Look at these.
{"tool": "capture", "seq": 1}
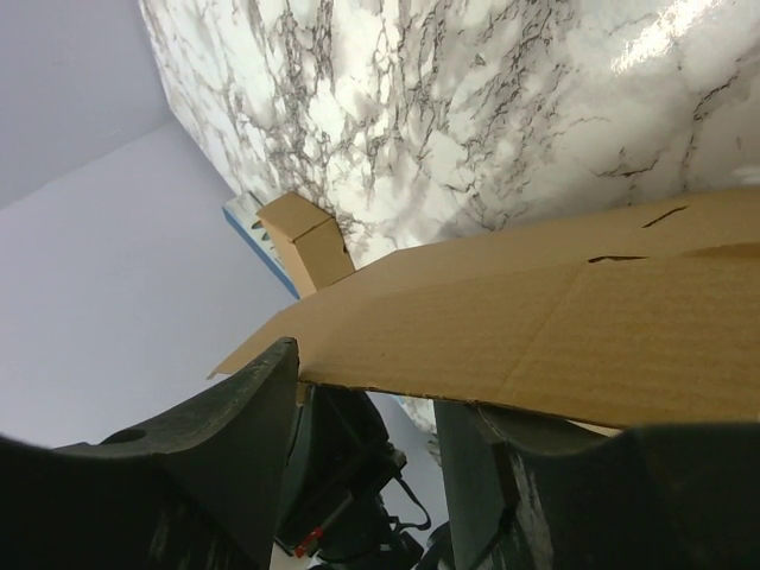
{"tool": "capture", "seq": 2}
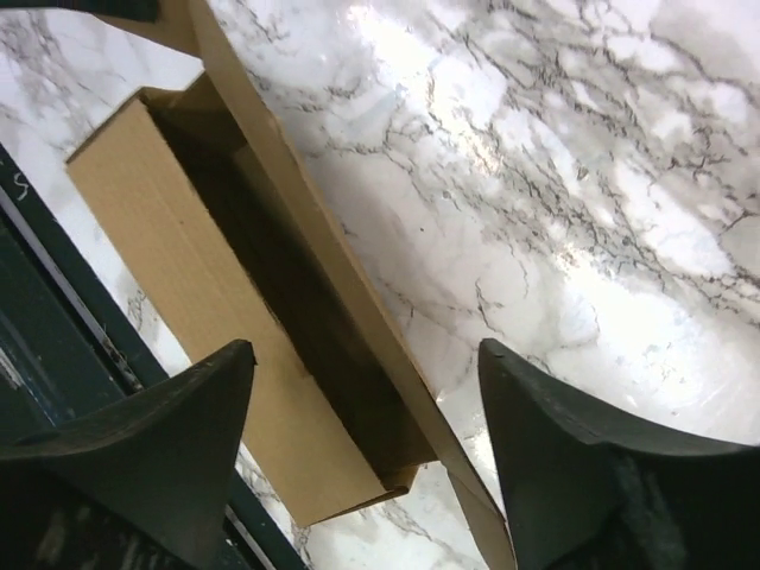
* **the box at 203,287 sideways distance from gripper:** left by 6 centimetres
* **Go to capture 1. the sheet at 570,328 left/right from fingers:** right by 5 centimetres
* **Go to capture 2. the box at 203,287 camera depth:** 18 centimetres
